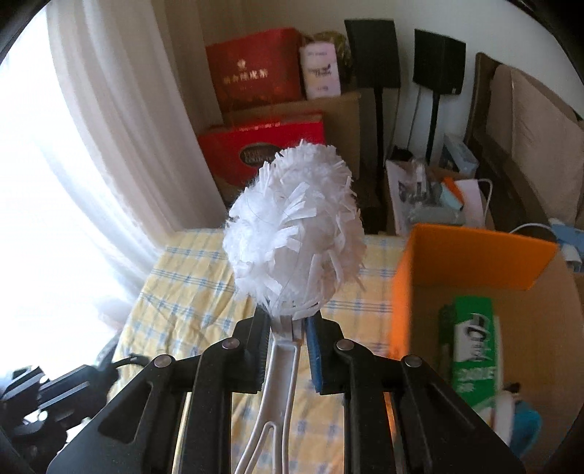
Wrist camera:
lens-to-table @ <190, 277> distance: 30.1 cm
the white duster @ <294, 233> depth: 8.5 cm
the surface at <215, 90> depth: 46.9 cm
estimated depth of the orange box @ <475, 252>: 17.1 cm
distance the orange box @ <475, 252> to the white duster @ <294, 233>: 21.0 cm
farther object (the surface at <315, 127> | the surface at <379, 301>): the surface at <315, 127>
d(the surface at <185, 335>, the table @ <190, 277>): 8.7 cm
